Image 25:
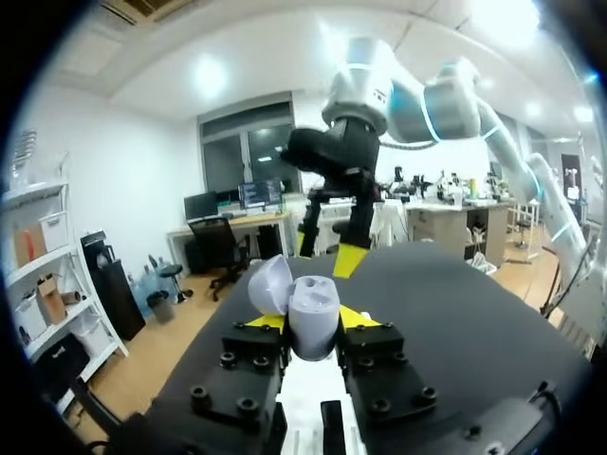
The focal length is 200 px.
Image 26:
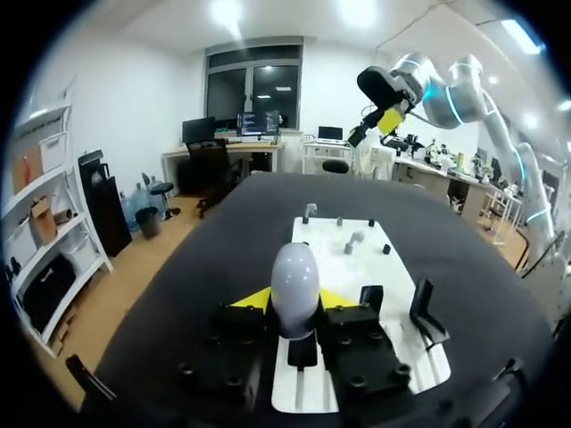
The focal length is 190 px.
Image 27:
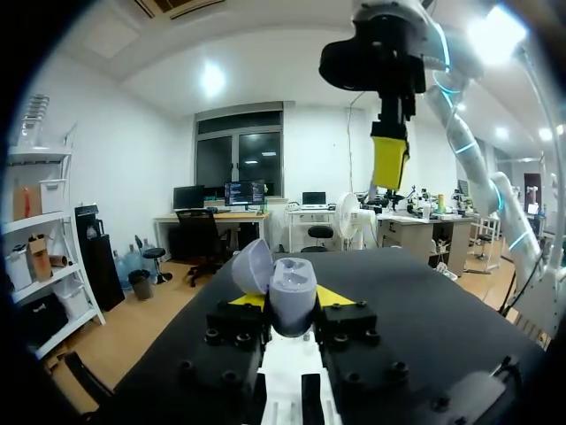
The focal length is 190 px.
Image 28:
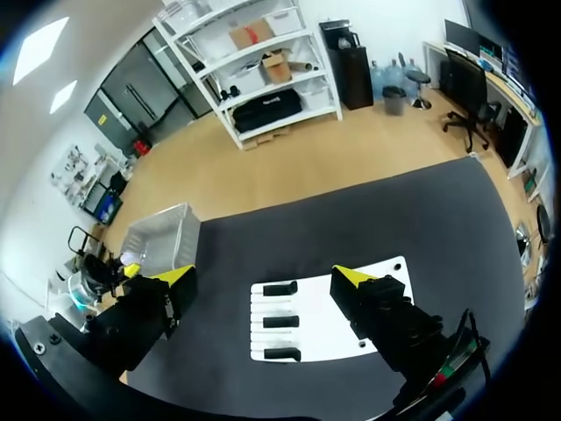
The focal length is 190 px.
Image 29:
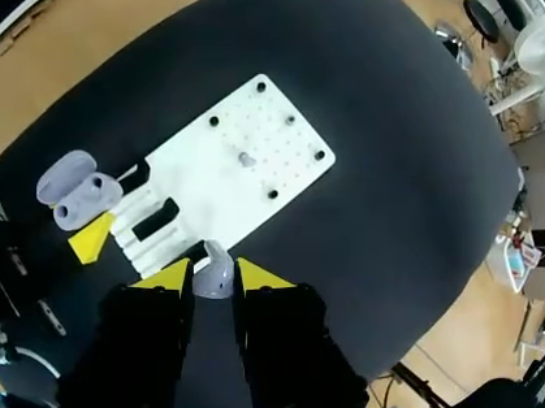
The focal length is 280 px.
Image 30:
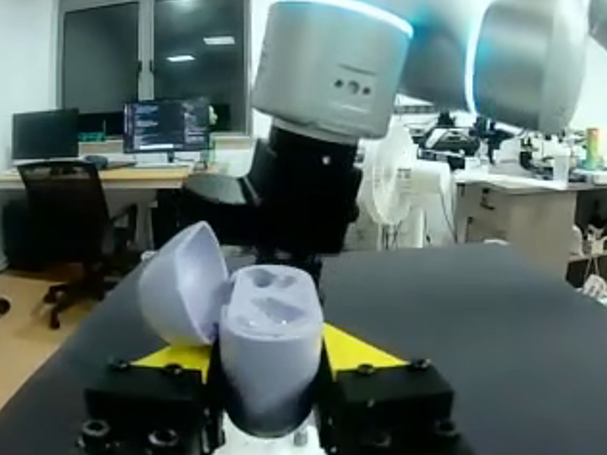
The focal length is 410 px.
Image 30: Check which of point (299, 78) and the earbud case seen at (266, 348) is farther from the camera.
Point (299, 78).

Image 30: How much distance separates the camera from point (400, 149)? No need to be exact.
1.3m.

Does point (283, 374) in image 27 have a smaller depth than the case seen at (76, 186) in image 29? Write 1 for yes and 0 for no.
0

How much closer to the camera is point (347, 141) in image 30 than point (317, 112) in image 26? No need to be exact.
2.2m.

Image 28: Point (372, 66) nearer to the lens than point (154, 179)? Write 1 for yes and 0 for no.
1

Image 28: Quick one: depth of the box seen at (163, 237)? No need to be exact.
0.6m.

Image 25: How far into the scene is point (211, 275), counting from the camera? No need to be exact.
2.5m.

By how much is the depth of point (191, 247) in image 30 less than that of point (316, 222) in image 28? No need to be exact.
0.3m.

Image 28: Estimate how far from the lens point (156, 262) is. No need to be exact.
0.5m.

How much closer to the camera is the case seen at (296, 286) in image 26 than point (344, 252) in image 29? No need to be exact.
0.3m.

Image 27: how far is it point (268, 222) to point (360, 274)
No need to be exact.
2.2m.

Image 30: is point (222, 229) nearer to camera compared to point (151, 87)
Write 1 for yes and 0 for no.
1

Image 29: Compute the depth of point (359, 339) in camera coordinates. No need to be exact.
0.4m.

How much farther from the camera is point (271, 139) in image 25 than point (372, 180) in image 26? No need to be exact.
2.1m.

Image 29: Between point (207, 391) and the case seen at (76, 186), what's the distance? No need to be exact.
0.3m.

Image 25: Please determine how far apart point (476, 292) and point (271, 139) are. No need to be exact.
3.1m.

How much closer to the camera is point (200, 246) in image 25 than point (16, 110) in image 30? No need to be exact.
0.6m.

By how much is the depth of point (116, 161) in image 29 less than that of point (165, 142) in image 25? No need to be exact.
1.8m.

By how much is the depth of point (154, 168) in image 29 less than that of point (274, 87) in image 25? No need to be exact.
1.9m.

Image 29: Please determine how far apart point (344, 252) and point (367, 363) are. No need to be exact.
0.2m.

